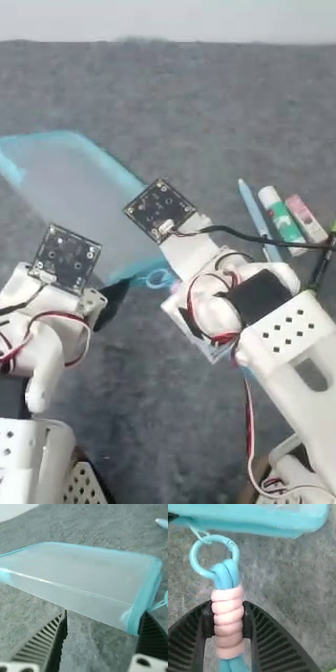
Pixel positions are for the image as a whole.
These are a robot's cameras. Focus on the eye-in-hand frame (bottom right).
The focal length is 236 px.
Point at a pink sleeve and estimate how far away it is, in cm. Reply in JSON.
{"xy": [228, 621], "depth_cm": 12.2}
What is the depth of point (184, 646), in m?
0.10
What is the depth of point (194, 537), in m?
0.19
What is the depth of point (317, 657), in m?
0.20
